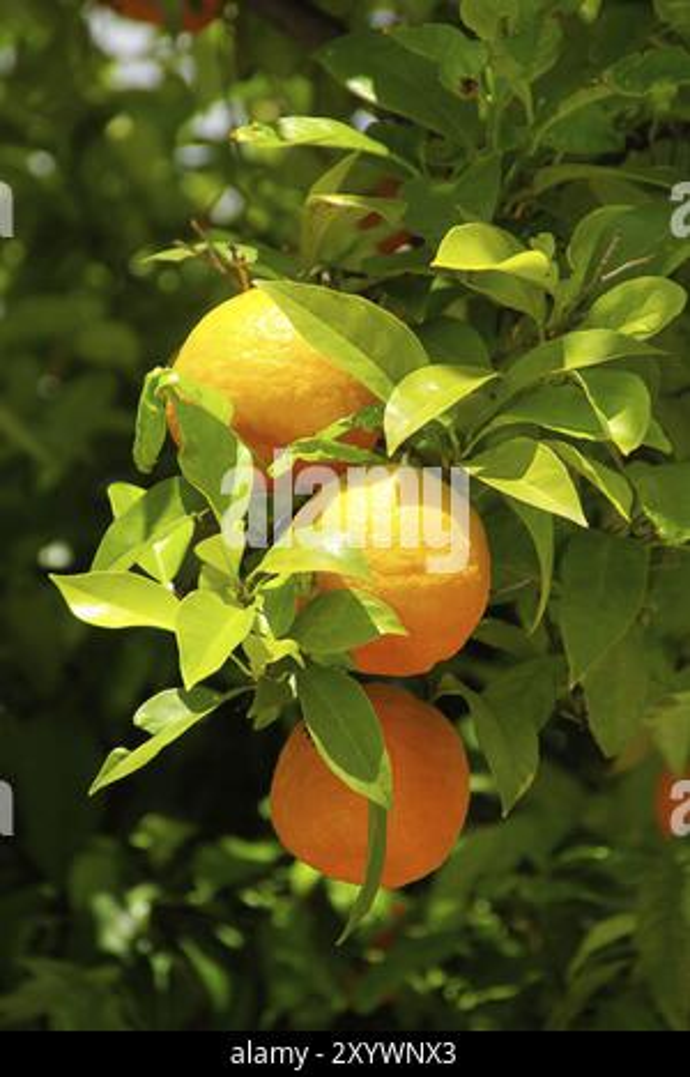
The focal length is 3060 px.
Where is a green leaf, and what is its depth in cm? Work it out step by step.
Pixel: (350, 334)
Edges: (263, 284), (415, 369)
Span in pixels = sqrt((415 - 263)^2 + (369 - 284)^2) = 174 px
True span: about 6.4 cm
Distance from the camera = focal length * true span / span in pixels = 3060 * 6.4 / 174 = 112.6 cm
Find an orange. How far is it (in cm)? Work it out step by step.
Pixel: (270, 376)
Edges: (198, 323), (369, 445)
Span in pixels = sqrt((369 - 198)^2 + (445 - 323)^2) = 210 px
True span: about 7.8 cm
Distance from the camera = focal length * true span / span in pixels = 3060 * 7.8 / 210 = 113.7 cm
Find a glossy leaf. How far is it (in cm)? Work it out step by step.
Pixel: (601, 597)
Edges: (578, 682), (612, 537)
Span in pixels = sqrt((612 - 578)^2 + (682 - 537)^2) = 149 px
True span: about 5.6 cm
Distance from the camera = focal length * true span / span in pixels = 3060 * 5.6 / 149 = 115.0 cm
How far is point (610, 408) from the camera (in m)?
1.102
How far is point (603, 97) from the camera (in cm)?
124.7
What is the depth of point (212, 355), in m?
1.143
